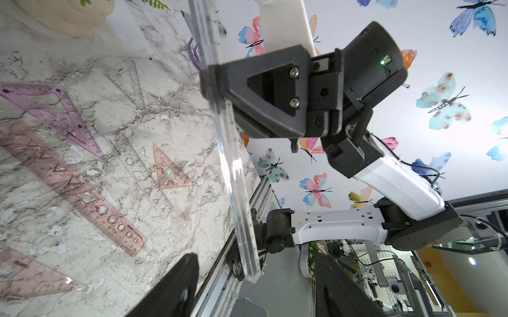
Prompt: With a barrier placed midway between the small pink set square at (168,173) and the purple set square at (54,109), which side of it in the image, right or left, would the arm reach to grab the purple set square at (54,109)? Answer in JSON.
Response: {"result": "left"}

Prompt: A person stands across from the camera looking straight at it. To that person, is the purple set square at (54,109) on the left or right side of the small pink set square at (168,173)? Answer in JSON.
Response: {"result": "right"}

